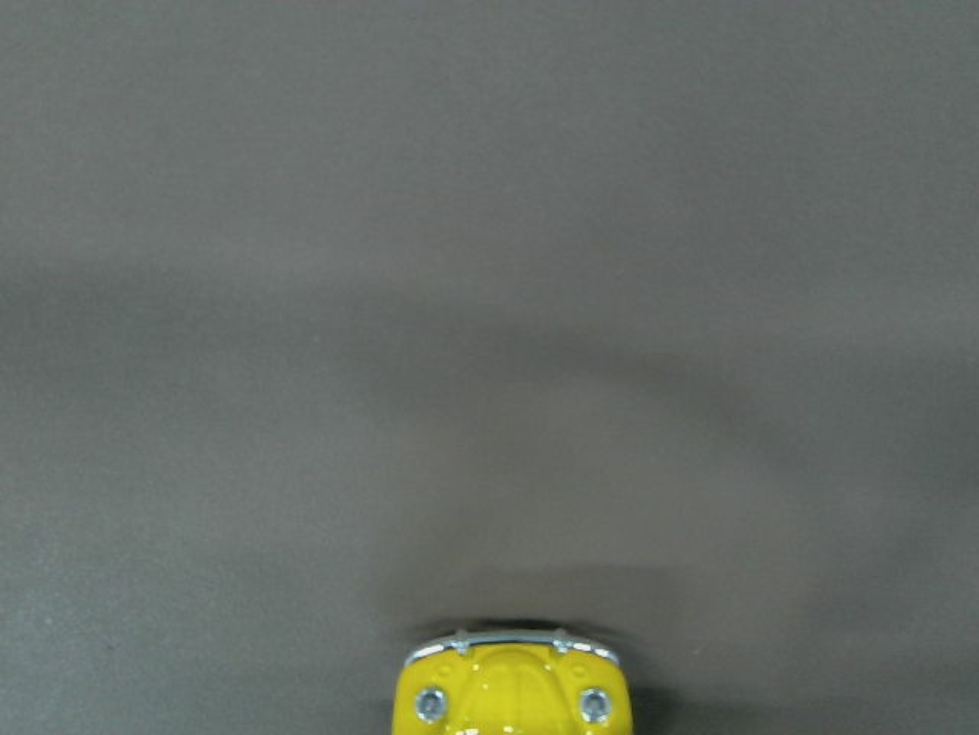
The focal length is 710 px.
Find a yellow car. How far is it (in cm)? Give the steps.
Location: (508, 697)
Opposite edges: (398, 681), (626, 681)
Apparent span = 626 - 398 = 228 px
Real span ~ 4.5 cm
Distance from the camera = focal length * real span / apparent span = 710 * 4.5 / 228 = 14.0 cm
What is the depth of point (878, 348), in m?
0.129
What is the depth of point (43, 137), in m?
0.110
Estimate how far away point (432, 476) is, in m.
0.137
